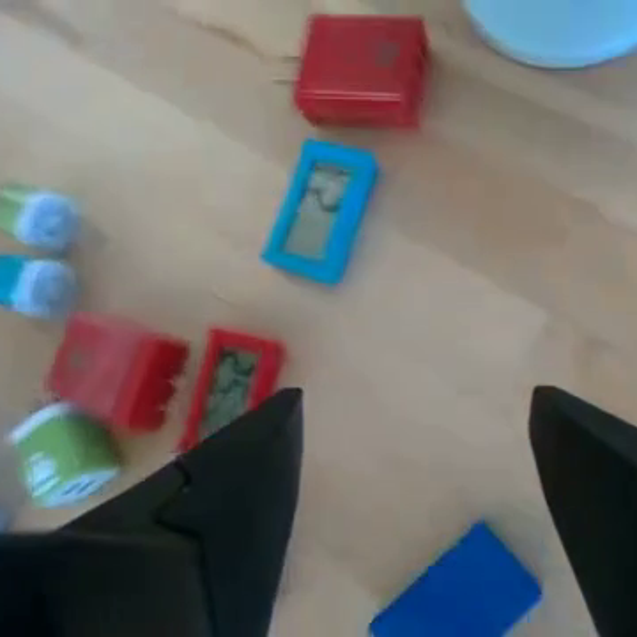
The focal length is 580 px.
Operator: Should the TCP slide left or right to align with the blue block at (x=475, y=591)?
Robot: right
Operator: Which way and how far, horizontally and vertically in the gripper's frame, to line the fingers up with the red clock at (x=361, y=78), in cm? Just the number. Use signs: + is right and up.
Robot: -1.4, 6.5
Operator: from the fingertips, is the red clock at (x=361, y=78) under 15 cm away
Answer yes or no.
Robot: no
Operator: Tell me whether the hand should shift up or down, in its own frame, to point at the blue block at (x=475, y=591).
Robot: down
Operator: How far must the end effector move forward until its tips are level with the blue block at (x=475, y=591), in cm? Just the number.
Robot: 7.1
